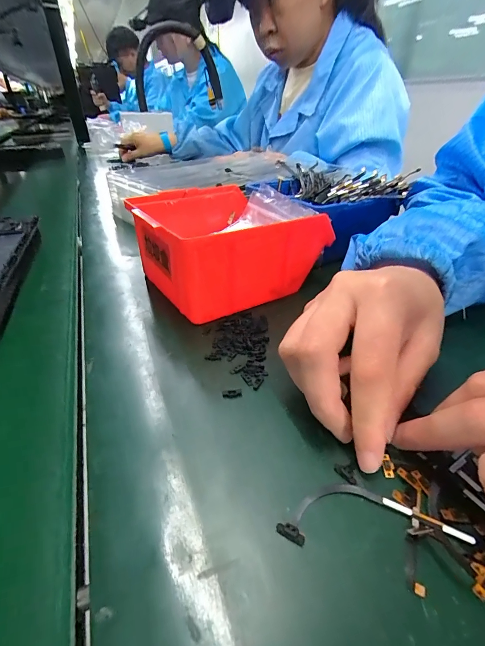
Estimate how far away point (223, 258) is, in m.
0.254
